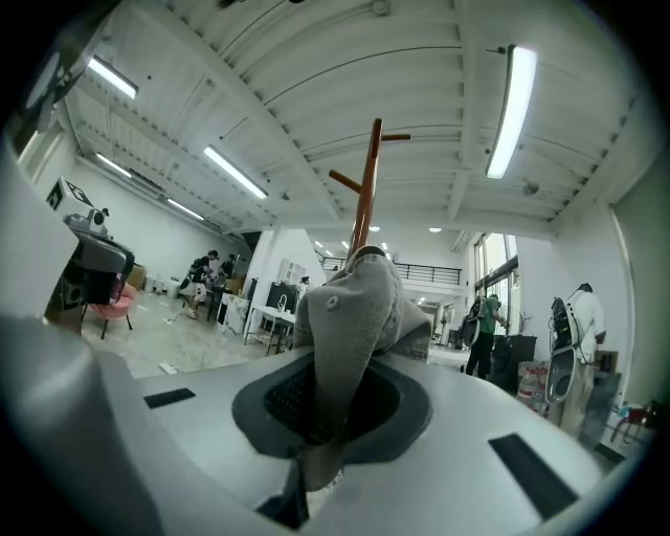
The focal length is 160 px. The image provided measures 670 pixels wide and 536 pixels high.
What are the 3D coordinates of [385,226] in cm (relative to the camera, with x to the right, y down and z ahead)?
(84.9, -69.3, 260.7)

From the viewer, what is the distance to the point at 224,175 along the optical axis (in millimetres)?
2360

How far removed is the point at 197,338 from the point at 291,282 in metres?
2.952

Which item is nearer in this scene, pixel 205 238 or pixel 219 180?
pixel 219 180

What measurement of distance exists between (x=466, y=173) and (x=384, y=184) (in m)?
1.073

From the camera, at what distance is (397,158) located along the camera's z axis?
1.573 metres

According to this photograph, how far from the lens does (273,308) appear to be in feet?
10.336

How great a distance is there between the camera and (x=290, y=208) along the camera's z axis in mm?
3225

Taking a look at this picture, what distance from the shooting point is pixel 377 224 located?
261.4cm

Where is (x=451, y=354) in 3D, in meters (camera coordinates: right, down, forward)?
(3.508, 2.665, 3.822)

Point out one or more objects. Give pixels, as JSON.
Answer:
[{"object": "coat stand", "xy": [364, 184]}, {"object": "grey bag", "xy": [360, 297]}]

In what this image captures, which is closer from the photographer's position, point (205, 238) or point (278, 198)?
point (278, 198)

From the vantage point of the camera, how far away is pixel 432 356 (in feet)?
11.571

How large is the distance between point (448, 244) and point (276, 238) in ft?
22.722

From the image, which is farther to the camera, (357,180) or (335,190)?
(335,190)

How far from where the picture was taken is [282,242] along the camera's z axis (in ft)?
12.183

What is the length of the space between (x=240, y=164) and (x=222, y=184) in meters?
0.975

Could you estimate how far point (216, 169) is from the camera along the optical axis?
2206mm
